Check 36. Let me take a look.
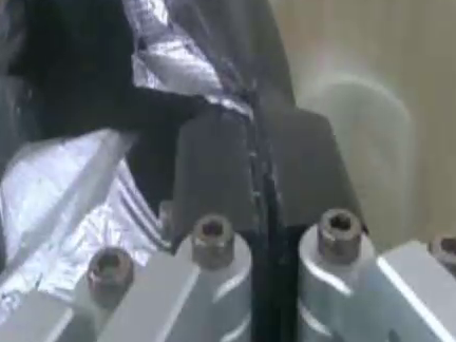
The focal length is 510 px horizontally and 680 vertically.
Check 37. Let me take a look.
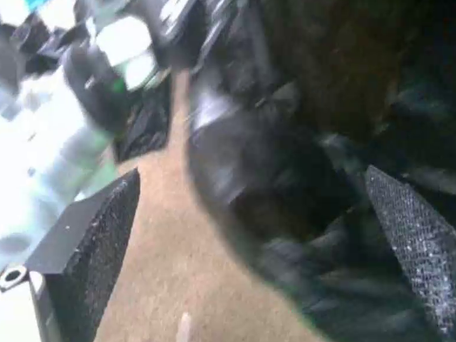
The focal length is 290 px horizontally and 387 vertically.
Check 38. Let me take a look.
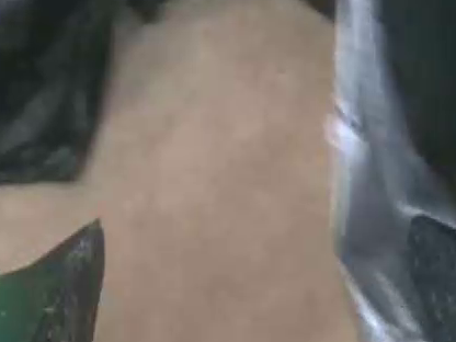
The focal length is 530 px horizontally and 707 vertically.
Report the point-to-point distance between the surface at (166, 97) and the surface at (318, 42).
Close to 22.5 centimeters.

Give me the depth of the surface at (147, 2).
Around 85.0 centimeters.

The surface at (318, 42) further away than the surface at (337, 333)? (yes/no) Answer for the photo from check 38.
Yes.

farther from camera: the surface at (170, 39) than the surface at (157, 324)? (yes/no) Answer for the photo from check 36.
Yes.

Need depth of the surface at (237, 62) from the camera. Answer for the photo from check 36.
Maybe 13.2 centimeters.

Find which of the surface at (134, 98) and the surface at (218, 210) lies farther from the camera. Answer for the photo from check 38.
The farther one is the surface at (134, 98).

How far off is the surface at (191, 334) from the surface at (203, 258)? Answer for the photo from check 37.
It comes to 12.9 centimeters.

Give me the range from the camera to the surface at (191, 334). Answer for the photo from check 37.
Roughly 64.7 centimeters.

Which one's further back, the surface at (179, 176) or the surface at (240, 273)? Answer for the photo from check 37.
The surface at (179, 176) is the more distant one.

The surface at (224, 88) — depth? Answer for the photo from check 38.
Somewhere near 75.8 centimeters.

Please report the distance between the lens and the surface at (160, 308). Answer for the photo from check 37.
Somewhere near 69.8 centimeters.

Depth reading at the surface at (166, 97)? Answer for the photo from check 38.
Around 76.9 centimeters.

